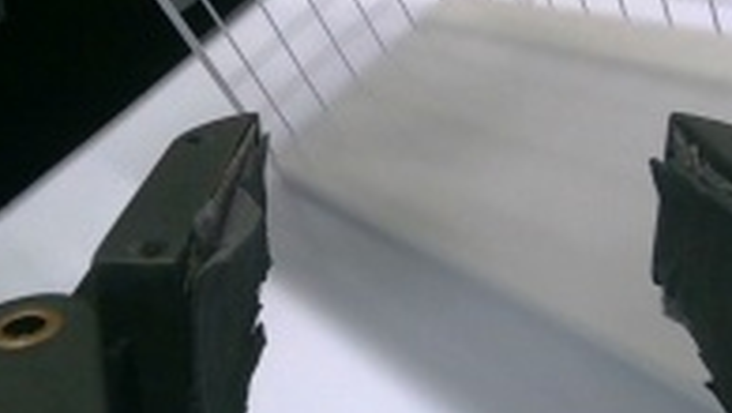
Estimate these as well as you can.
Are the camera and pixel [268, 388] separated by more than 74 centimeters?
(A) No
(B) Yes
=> A
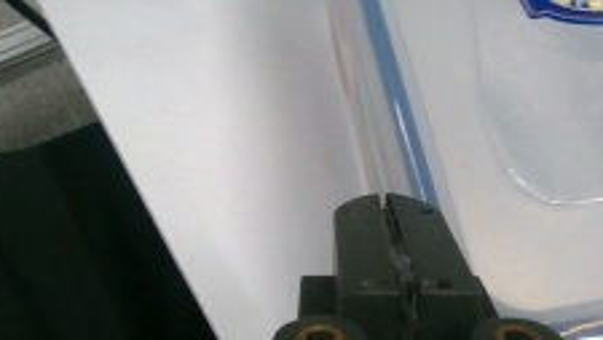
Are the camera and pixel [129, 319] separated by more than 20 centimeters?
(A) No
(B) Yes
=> B
